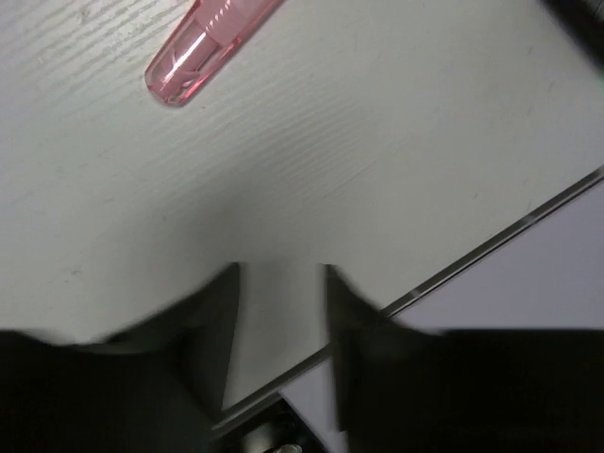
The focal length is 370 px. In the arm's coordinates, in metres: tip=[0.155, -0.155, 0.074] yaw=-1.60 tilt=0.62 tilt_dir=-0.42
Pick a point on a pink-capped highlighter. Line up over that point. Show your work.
Pink-capped highlighter: at (214, 27)
Spot straight below the gripper: (255, 225)
Error right in the image ≈ -0.018 m
Error up in the image ≈ 0.098 m
Image right, in the arm's axes = (cos(yaw), sin(yaw)) = (cos(-1.60), sin(-1.60)) = (-0.029, -1.000)
Image up, in the arm's axes = (-sin(yaw), cos(yaw)) = (1.000, -0.029)
Move = error right × image right + error up × image up = -0.018 × (-0.029, -1.000) + 0.098 × (1.000, -0.029) = (0.099, 0.015) m
New position = tip + move = (0.155, -0.155) + (0.099, 0.015) = (0.254, -0.140) m
Distance to move = √(0.099² + 0.015²) = 0.100 m
Lined up before the move (within 0.02 m)? 0.100 ≥ 0.02, so no
